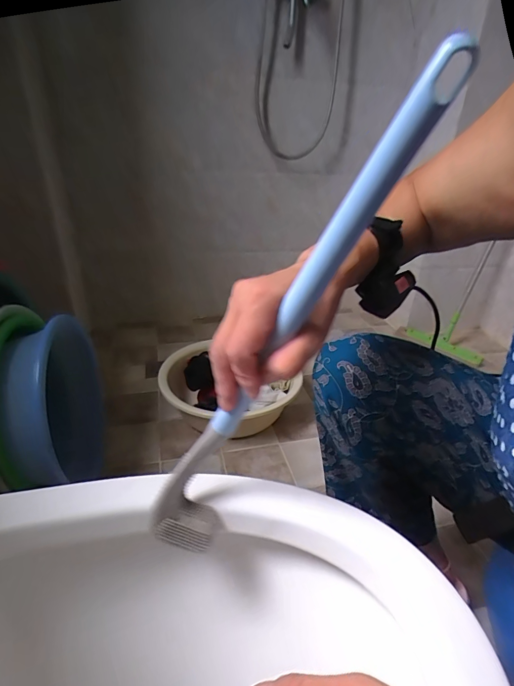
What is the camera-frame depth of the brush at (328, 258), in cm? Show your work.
Edges: (453, 33), (173, 542)
Physical size across the line of sight ≈ 40.5 cm
Size in the image = √((453 - 173)² + (542 - 33)²) = 581 px
Focal length ≈ 370 px
Distance from the camera = focal length · physical size / size in the image = 370 · 40.5 / 581 = 25.8 cm
